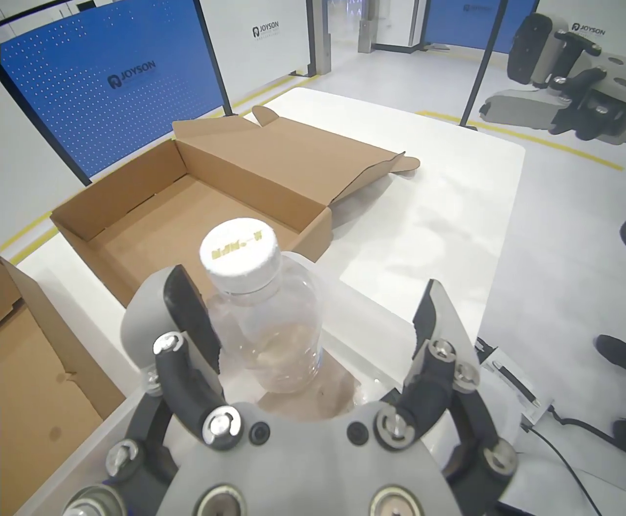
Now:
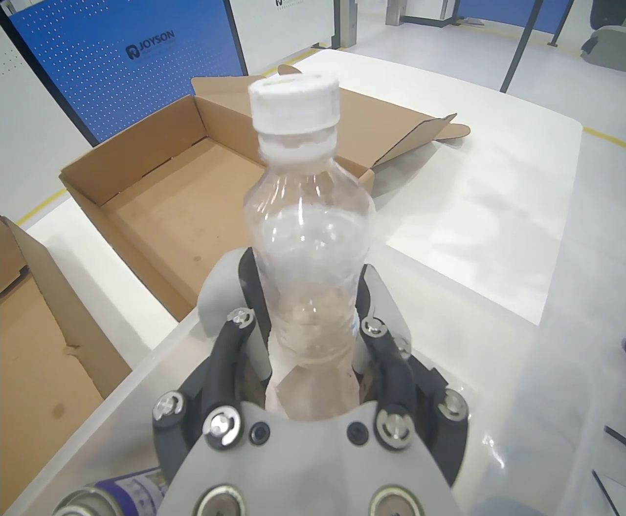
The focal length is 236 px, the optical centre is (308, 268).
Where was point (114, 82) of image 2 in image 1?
[96, 111]
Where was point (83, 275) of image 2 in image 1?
[74, 307]
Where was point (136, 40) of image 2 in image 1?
[118, 70]
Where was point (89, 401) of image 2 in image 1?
[85, 424]
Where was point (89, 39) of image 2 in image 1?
[71, 70]
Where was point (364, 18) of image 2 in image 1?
[337, 46]
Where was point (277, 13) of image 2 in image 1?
[255, 44]
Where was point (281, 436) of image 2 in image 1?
on the gripper
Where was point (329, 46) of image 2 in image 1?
[306, 73]
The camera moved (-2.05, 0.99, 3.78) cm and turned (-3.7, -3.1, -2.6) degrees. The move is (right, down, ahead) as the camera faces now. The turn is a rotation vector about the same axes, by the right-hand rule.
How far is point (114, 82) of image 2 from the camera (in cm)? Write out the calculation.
In image 1: (96, 111)
Lens distortion: too large to triangulate
Depth ≈ 154.4 cm
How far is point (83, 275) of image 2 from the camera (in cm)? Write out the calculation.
In image 1: (74, 307)
Lens distortion: too large to triangulate
Depth ≈ 26.9 cm
